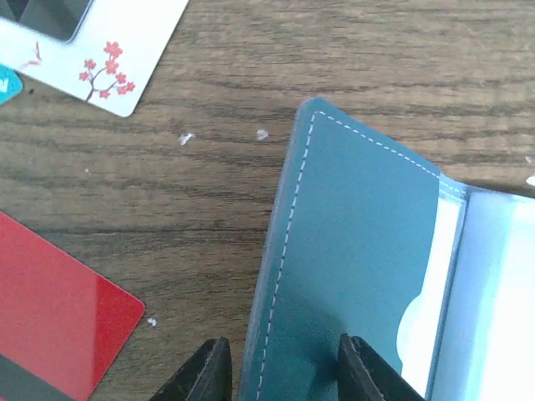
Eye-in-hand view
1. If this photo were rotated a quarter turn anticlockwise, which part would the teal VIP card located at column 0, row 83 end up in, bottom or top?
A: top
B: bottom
B
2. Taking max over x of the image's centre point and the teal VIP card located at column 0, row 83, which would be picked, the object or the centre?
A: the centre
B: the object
A
